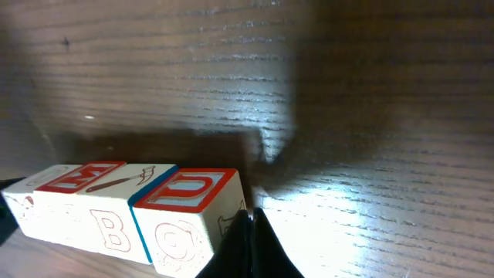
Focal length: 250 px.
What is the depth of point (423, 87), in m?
0.071
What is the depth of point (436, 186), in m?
0.080
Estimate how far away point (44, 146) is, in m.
0.147
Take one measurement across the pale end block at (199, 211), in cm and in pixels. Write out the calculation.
Physical span ~ 4.0 cm
Edges: (149, 251), (239, 181)
Span in the image = sqrt((239 - 149)**2 + (251 - 181)**2) = 114 px
